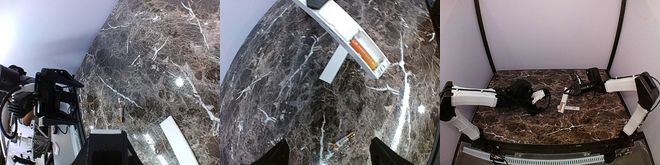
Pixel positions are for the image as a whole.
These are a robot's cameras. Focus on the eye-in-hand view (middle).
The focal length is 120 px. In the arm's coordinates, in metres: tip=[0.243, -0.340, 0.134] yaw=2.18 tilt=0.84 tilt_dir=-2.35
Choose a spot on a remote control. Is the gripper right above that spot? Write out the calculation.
Remote control: pixel (337, 25)
Going straight down, the gripper lands at: (343, 137)
Error right in the image ≈ 0.015 m (measured in the arm's xy plane; from this camera angle, the point appears left of the landing spot)
Error up in the image ≈ 0.119 m
Image right, in the arm's axes = (cos(yaw), sin(yaw)) = (cos(2.18), sin(2.18)) = (-0.572, 0.820)
Image up, in the arm's axes = (-sin(yaw), cos(yaw)) = (-0.820, -0.572)
Move = error right · image right + error up · image up = 0.015 · (-0.572, 0.820) + 0.119 · (-0.820, -0.572) = (-0.106, -0.056) m
New position = tip + move = (0.243, -0.340) + (-0.106, -0.056) = (0.137, -0.396) m
Length of the move = √((-0.106)² + (-0.056)²) = 0.120 m
Lined up (within 0.02 m)? 0.120 ≥ 0.02, so no
